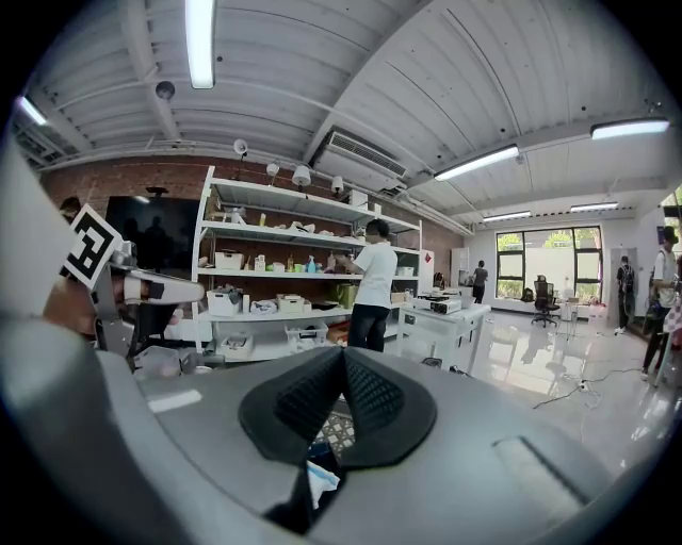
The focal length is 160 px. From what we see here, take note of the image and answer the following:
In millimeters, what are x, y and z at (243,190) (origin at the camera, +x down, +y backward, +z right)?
(-782, -1343, -1006)

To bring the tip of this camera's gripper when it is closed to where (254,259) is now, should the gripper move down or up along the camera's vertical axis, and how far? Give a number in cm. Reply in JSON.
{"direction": "up", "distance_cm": 17.2}

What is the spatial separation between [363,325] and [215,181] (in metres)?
1.866

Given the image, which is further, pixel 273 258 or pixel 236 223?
pixel 273 258

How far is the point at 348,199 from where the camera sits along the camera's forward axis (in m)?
2.050

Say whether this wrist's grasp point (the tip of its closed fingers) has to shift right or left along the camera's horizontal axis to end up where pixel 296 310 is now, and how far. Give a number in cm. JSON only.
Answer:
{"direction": "left", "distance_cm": 48.8}

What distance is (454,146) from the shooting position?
1.638 metres

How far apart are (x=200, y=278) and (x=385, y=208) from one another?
3167 mm

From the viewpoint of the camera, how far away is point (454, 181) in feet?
8.186

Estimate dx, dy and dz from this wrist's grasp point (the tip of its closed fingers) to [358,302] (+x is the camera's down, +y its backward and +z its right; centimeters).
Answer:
(24.0, -123.4, 12.5)

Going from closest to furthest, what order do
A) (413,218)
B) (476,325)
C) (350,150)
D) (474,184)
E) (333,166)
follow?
(476,325) → (350,150) → (333,166) → (474,184) → (413,218)

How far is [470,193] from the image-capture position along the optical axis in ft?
9.027

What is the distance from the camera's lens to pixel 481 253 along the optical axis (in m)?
4.228

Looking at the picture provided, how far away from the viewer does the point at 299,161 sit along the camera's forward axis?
2035 millimetres

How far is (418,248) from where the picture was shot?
2.596 m

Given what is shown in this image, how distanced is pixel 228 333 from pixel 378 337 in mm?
1801

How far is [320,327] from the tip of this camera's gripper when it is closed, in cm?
177.5

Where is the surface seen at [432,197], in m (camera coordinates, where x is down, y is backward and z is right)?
(-1.648, -3.264, 2.020)

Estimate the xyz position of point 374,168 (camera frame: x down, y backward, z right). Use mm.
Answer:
(-1475, -2119, 439)

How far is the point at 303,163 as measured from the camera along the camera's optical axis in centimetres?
208.4

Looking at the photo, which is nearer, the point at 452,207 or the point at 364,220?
the point at 364,220

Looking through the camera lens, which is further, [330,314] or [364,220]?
[364,220]

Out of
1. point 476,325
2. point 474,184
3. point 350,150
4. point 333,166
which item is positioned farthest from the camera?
point 474,184

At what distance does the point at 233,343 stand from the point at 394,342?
6.915 ft

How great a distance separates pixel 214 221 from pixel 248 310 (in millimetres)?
881

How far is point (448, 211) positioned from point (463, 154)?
2.191 m

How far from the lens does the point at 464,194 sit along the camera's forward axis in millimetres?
2861
